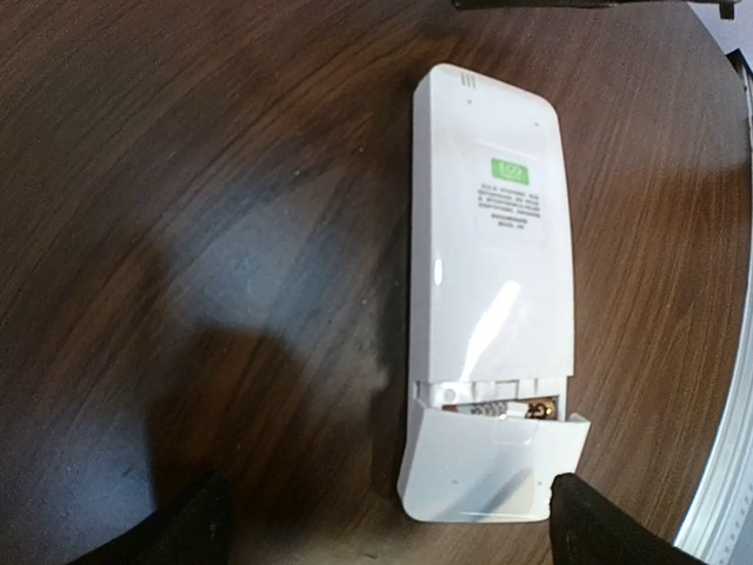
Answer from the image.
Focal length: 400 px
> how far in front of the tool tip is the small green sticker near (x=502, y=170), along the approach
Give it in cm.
5.9 cm
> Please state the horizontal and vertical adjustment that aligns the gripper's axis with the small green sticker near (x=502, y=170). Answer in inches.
Right by 1.4 in, up by 2.9 in
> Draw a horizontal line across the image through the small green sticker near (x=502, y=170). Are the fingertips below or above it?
Below
